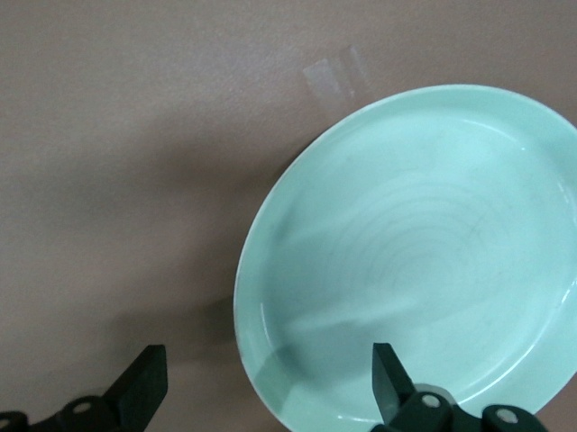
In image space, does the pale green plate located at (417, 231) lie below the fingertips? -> no
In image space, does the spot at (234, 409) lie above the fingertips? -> no
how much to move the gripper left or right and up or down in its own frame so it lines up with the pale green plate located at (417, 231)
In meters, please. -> right: 0.070 meters, up: 0.056 meters
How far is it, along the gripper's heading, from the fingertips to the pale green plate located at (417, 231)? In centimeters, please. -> around 0.6 centimeters
